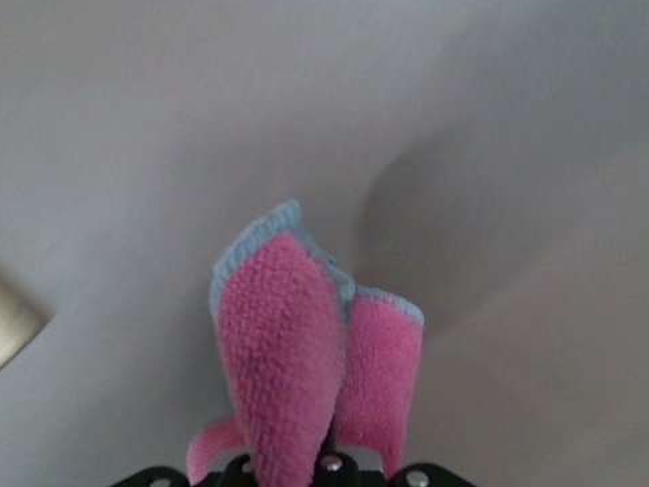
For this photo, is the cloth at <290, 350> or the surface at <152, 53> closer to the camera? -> The cloth at <290, 350>.
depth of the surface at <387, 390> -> 183 mm.
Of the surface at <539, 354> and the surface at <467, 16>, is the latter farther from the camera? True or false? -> False.
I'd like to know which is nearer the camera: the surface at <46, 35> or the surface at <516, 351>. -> The surface at <46, 35>.
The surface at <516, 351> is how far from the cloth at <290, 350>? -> 200 mm.
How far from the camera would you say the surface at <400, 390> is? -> 187 mm.
